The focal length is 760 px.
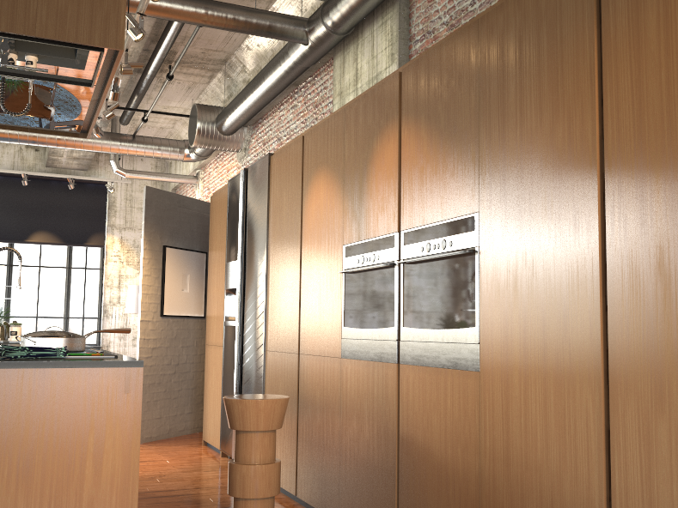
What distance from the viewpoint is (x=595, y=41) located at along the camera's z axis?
3.07 m

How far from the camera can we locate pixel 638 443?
2736 mm

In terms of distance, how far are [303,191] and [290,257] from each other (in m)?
0.59

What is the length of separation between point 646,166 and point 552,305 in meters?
0.75

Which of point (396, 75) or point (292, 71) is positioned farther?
point (292, 71)

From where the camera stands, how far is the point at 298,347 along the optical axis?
6.18 metres

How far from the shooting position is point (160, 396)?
957 cm

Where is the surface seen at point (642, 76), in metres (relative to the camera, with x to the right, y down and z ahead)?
(1.14, -0.66, 2.81)

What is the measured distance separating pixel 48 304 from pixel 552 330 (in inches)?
568

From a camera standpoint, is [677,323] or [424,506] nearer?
[677,323]

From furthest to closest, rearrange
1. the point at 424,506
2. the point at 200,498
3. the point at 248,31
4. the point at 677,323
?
the point at 248,31
the point at 200,498
the point at 424,506
the point at 677,323

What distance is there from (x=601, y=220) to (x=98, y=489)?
7.20ft

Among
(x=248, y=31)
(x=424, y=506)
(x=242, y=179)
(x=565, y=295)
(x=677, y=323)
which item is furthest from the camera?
(x=242, y=179)

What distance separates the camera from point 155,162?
55.3 feet

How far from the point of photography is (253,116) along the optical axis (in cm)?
1023

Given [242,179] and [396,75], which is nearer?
[396,75]

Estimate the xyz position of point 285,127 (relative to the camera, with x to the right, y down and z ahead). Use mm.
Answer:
(-678, -1619, 9757)

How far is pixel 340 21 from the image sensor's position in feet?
22.9

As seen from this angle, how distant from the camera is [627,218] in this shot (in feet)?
9.32

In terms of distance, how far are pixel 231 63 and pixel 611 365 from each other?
9.23 metres

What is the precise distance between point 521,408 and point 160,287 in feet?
22.8

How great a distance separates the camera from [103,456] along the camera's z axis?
9.53 ft

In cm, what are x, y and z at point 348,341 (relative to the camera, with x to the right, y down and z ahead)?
(7, 61, 523)
